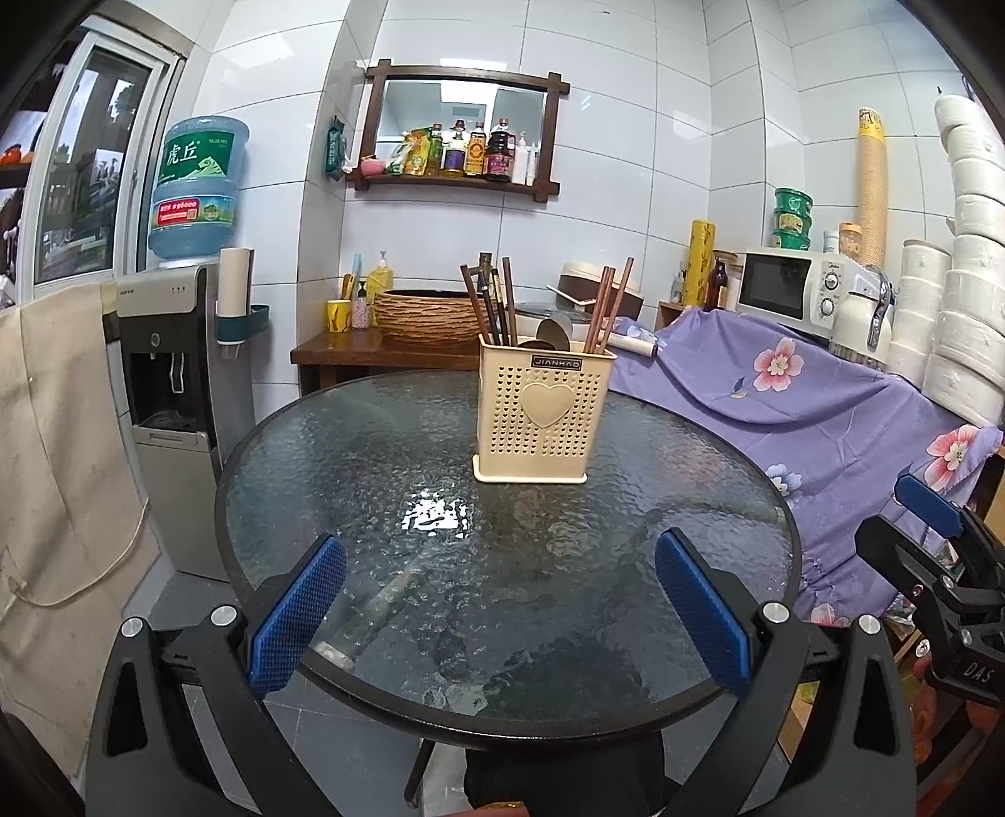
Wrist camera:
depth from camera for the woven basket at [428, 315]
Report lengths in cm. around 98 centimetres
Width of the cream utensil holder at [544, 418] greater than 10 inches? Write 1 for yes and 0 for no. 0
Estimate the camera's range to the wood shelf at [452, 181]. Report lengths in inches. around 45 inches
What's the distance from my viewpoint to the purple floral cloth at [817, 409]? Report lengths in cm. around 65 centimetres
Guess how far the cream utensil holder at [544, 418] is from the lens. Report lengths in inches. around 16 inches
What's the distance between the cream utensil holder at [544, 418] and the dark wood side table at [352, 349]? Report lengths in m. around 0.75 metres
